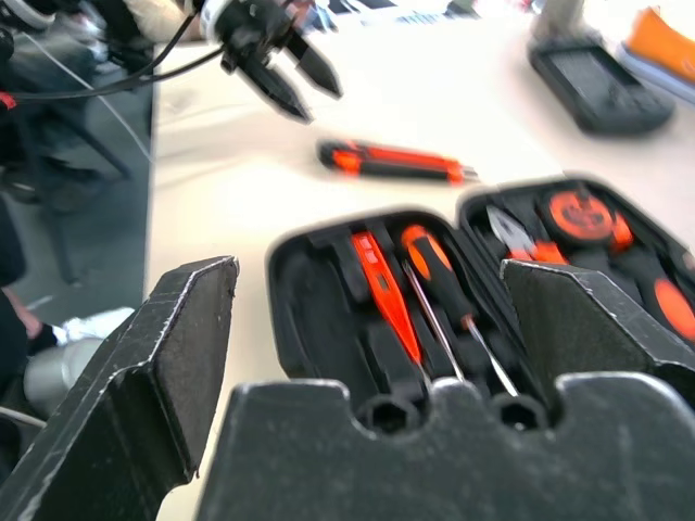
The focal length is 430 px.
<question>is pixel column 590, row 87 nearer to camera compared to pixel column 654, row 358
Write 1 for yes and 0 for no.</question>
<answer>0</answer>
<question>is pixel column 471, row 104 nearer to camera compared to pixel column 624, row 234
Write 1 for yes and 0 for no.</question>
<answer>0</answer>
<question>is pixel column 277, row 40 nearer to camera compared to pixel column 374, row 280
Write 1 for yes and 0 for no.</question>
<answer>0</answer>
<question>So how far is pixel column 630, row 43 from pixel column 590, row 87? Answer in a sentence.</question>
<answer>The actual distance between pixel column 630, row 43 and pixel column 590, row 87 is close to 5 in.</answer>
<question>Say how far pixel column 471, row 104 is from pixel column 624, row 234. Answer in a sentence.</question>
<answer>The distance from pixel column 471, row 104 to pixel column 624, row 234 is 10 in.</answer>
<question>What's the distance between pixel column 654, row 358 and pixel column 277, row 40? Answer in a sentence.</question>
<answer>The actual distance between pixel column 654, row 358 and pixel column 277, row 40 is close to 15 in.</answer>
